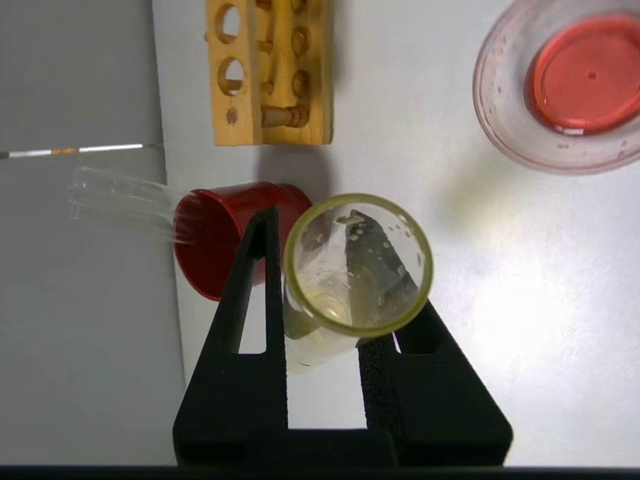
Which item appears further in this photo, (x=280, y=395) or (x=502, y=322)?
(x=502, y=322)

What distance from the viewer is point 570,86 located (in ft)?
0.779

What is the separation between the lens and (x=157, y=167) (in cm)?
45.7

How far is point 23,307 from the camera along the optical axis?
1.203ft

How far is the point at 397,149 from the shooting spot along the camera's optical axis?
302mm

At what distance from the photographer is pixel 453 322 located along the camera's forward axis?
308mm

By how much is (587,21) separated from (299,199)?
8.07 inches

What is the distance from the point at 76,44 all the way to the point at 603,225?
0.427 m

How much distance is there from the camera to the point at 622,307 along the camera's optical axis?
0.813 feet

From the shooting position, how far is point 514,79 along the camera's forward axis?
25.1cm

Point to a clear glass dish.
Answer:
(487, 100)

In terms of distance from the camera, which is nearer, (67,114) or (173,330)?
(67,114)

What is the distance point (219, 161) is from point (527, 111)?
0.265 meters

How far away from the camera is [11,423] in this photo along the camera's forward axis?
1.224 feet

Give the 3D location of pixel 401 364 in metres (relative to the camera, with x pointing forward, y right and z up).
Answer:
(0.081, 0.015, -0.023)

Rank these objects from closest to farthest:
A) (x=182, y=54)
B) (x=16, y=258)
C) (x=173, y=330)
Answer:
(x=16, y=258), (x=182, y=54), (x=173, y=330)

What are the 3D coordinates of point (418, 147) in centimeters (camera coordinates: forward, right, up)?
(29.3, 6.4, 6.2)

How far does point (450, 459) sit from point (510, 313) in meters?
0.235
